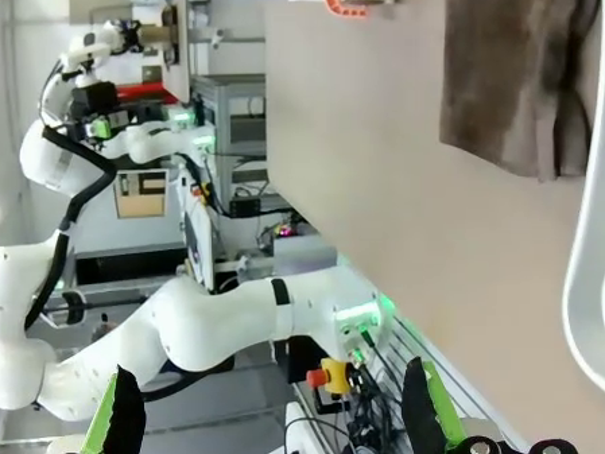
- Who's farther from the camera here, point column 516, row 156 or point column 411, row 191?
- point column 411, row 191
- In this picture, how far from the camera is point column 340, row 248? Answer in mm.
- 688mm
- How far is point column 329, row 131 to point column 480, row 49? Answer in mm.
- 344mm
- depth of point column 480, row 49
Answer in mm.
- 350mm
- Which one is farther, camera-wise: point column 345, row 69 or point column 251, row 107?
- point column 251, row 107
- From this vantage point, how far off is point column 329, row 131? Answer in mm.
- 679mm
- Next, the distance between point column 516, row 156 and point column 411, row 191. Answer in mm.
- 178mm
